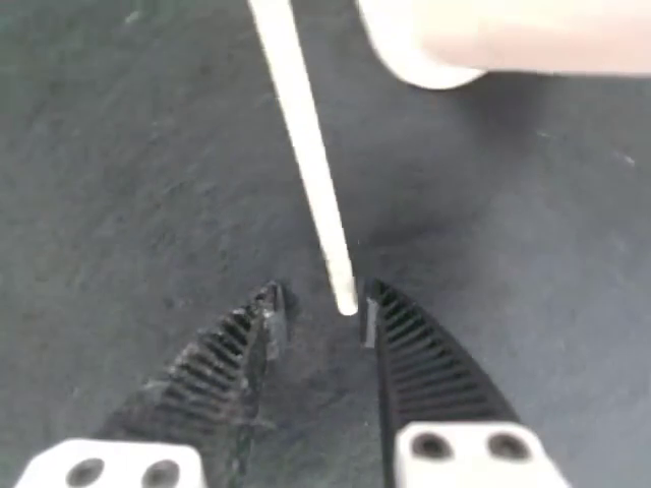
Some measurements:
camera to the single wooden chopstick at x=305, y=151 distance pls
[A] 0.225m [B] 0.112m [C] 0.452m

B

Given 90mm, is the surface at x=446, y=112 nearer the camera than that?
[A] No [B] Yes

A

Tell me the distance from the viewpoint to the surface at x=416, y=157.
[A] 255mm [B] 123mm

B

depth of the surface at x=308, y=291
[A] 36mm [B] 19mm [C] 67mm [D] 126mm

D

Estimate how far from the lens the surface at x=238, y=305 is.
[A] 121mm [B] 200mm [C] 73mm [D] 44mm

A

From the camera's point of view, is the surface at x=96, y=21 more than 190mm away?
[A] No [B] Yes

A

